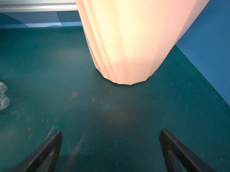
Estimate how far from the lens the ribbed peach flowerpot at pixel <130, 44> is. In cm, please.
From where the picture was taken, the ribbed peach flowerpot at pixel <130, 44> is about 12.2cm away.
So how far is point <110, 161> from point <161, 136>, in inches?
Going straight from point <110, 161> to point <161, 136> covers 3.4in.
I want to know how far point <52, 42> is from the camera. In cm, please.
Point <52, 42> is at a depth of 28.7cm.
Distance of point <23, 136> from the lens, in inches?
The z-distance from the camera to point <23, 136> is 5.8in.
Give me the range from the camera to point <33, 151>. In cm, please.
The estimated depth of point <33, 151> from the camera is 6.6cm.
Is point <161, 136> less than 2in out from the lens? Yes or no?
No
